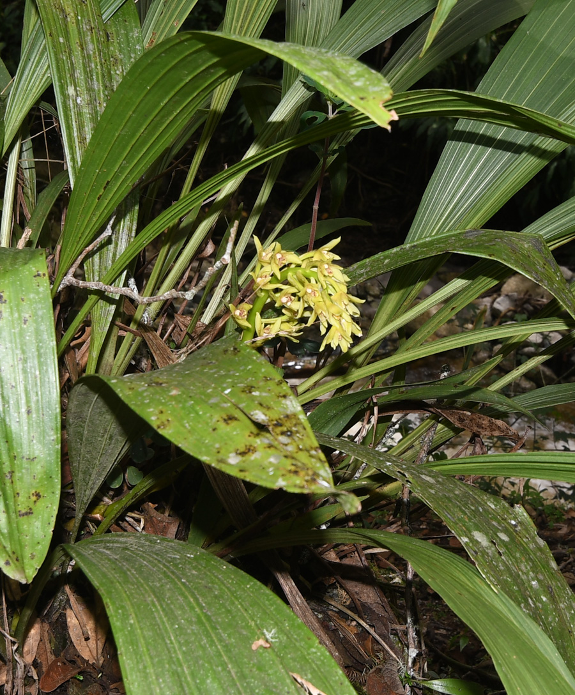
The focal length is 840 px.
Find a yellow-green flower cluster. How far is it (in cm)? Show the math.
Pixel: (299, 297)
Edge pixels: (229, 305), (360, 302)
Span in the image = sqrt((360 - 229)**2 + (305 - 302)**2) = 131 px
Real span ~ 11.9 cm
Depth = focal length * real span / span in the image = 840 * 11.9 / 131 = 76.3 cm
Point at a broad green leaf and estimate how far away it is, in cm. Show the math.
Pixel: (174, 107)
Edge pixels: (71, 196), (347, 57)
Span in the image = sqrt((347 - 71)**2 + (196 - 57)**2) = 309 px
Real span ~ 25.0 cm
Depth = focal length * real span / span in the image = 840 * 25.0 / 309 = 68.0 cm
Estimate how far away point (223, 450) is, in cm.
55.8
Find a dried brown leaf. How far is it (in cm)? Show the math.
Pixel: (32, 642)
Edge pixels: (26, 664), (38, 618)
Span in the image = sqrt((38 - 26)**2 + (664 - 618)**2) = 48 px
Real span ~ 5.2 cm
Depth = focal length * real span / span in the image = 840 * 5.2 / 48 = 91.0 cm
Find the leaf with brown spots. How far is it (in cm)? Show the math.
Pixel: (226, 416)
Edge pixels: (88, 376), (326, 461)
Span in the image = sqrt((326 - 88)**2 + (461 - 376)**2) = 253 px
Real span ~ 17.5 cm
Depth = focal length * real span / span in the image = 840 * 17.5 / 253 = 58.1 cm
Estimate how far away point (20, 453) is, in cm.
64.0
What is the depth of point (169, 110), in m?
0.697
